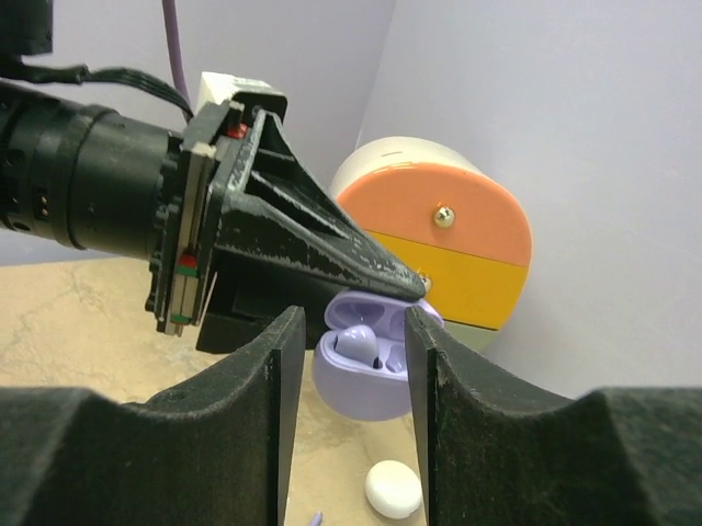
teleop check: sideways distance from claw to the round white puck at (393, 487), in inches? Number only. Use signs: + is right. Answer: 1.2
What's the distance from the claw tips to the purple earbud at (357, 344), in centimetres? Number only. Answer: 1.3
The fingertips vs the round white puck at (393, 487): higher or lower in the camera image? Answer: higher
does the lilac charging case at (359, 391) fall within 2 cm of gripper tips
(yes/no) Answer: no
